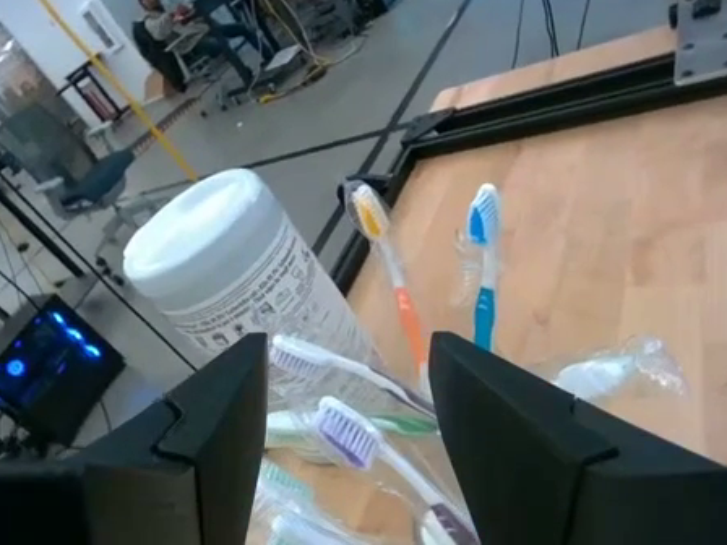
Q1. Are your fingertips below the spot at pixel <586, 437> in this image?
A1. no

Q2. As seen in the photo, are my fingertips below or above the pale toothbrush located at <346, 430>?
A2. above

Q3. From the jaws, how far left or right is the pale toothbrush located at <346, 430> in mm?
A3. 9 mm to the right

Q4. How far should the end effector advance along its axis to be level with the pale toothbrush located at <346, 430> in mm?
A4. 73 mm

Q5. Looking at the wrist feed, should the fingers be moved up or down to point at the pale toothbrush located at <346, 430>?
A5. down

